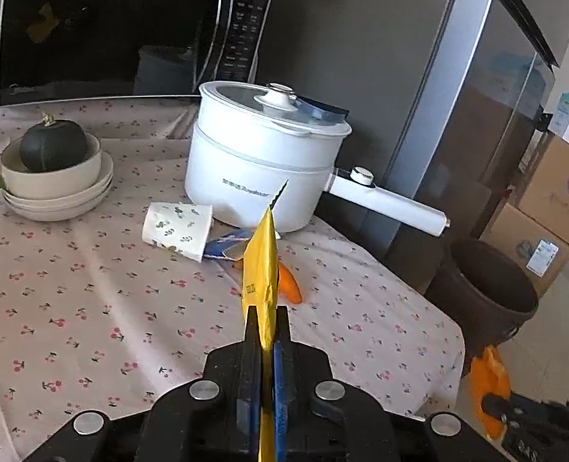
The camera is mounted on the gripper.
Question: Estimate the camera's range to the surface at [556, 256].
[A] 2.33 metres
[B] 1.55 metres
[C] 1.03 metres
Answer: C

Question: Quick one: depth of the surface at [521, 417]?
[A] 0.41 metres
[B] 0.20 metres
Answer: B

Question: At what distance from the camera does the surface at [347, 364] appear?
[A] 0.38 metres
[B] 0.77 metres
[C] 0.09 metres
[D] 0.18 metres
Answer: A

